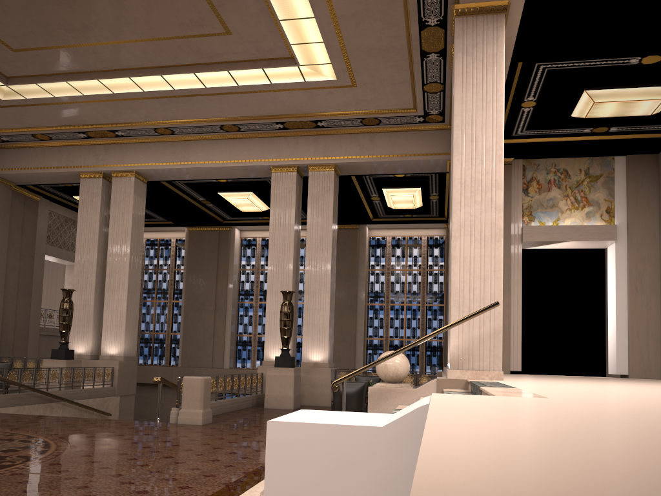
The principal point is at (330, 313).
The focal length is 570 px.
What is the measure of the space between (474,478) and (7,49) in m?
14.2

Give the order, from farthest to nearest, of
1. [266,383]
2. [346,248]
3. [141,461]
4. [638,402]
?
[346,248] > [266,383] > [141,461] > [638,402]

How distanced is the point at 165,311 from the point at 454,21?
711 inches

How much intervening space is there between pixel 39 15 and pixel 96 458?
8.93 m

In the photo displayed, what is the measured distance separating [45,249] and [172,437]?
1427 centimetres

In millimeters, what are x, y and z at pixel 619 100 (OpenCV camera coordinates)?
(5555, -4092, 10936)

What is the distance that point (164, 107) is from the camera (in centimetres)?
1420

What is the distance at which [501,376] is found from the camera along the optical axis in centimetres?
769

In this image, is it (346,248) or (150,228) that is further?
(150,228)

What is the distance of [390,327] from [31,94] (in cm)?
1380

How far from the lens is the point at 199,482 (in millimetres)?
5298

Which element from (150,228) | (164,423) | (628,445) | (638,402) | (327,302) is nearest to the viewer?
(628,445)

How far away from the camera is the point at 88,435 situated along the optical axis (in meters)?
8.01

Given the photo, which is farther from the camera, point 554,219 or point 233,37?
point 554,219

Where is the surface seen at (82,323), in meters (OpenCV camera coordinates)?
(-7.02, 0.28, 16.13)

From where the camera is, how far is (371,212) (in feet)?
67.3

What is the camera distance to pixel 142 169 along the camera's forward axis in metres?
16.0

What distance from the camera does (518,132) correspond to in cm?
1305

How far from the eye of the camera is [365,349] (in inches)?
861

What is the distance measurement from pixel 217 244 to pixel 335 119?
9.82 meters

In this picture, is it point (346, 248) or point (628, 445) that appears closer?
point (628, 445)

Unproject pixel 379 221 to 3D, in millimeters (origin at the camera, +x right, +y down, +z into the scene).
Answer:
(1859, -3466, 21408)

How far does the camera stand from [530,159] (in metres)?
14.3
